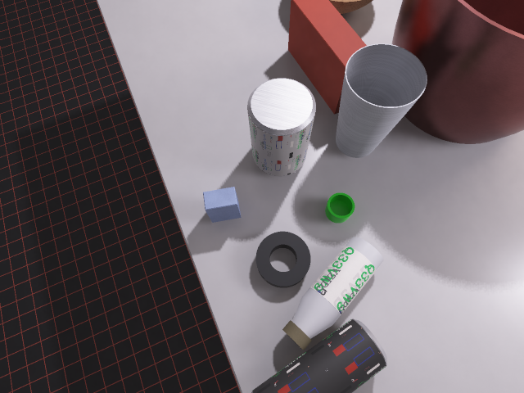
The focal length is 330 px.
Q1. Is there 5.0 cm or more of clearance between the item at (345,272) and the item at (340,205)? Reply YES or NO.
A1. NO.

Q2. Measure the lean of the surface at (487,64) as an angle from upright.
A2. 1 degree.

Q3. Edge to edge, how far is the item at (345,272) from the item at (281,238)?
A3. 1.2 cm.

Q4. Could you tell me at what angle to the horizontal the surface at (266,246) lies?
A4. 1 degree.

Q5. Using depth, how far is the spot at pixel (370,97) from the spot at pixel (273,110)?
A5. 15.0 cm.

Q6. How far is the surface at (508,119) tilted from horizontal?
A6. 83 degrees.

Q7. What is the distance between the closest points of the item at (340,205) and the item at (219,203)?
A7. 10.7 cm.

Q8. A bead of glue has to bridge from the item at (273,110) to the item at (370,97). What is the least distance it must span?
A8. 3.2 cm.

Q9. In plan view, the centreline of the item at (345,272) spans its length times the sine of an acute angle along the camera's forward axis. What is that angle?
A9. 47 degrees.

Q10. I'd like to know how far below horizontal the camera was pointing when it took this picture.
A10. 69 degrees.

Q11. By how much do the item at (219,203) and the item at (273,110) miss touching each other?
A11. 5.2 cm.

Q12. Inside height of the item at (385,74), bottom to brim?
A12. 12.5 cm.

